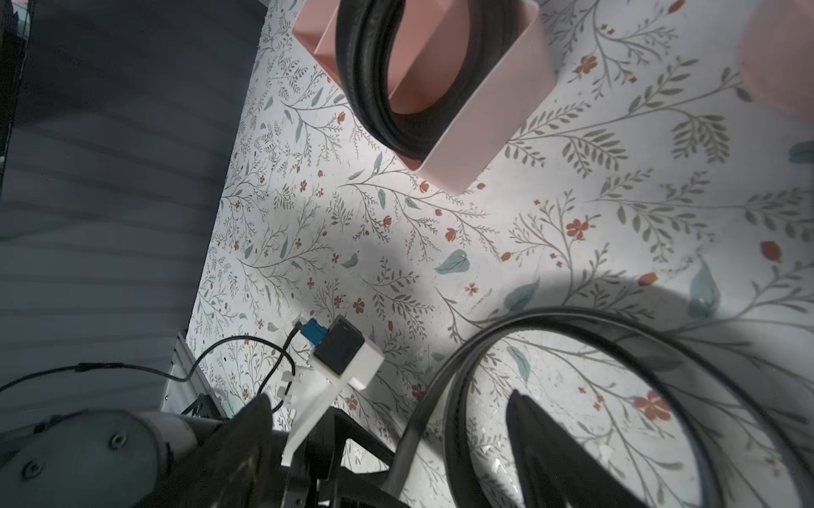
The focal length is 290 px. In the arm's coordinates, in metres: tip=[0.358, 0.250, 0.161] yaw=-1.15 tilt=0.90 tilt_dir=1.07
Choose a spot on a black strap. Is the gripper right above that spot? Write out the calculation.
Black strap: pixel (369, 20)
Spot straight below the gripper: (520, 358)
Gap right in the picture ≈ -0.021 m
Gap up in the picture ≈ 0.166 m
Picture right, in the arm's axes = (cos(yaw), sin(yaw)) = (cos(-1.15), sin(-1.15)) = (0.408, -0.913)
Picture up, in the arm's axes = (-sin(yaw), cos(yaw)) = (0.913, 0.408)
Move = gap right · picture right + gap up · picture up = -0.021 · (0.408, -0.913) + 0.166 · (0.913, 0.408) = (0.143, 0.087) m
Target = tip + move = (0.358, 0.250) + (0.143, 0.087) = (0.501, 0.337) m
Length of the move = √(0.143² + 0.087²) = 0.167 m
Lined up (within 0.02 m)? 0.167 ≥ 0.02, so no
